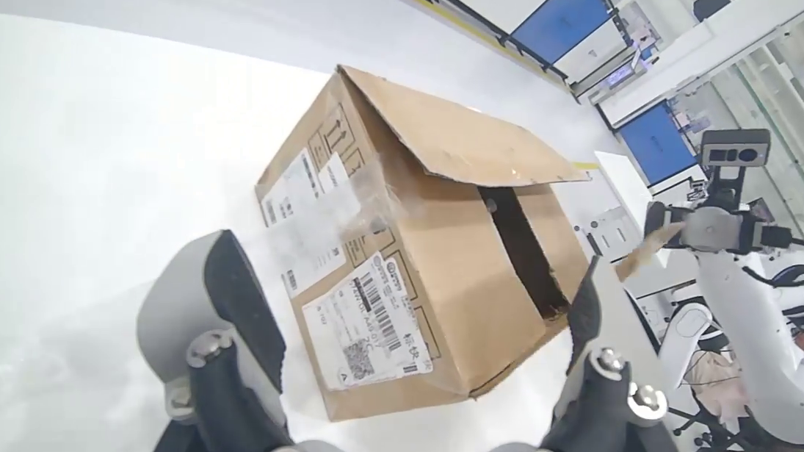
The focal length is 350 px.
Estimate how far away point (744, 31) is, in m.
4.074
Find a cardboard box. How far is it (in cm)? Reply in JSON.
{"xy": [432, 259], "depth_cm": 22.7}
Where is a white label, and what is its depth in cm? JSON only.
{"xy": [363, 329], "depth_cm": 25.7}
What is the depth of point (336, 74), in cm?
25.0
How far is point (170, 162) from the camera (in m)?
0.307
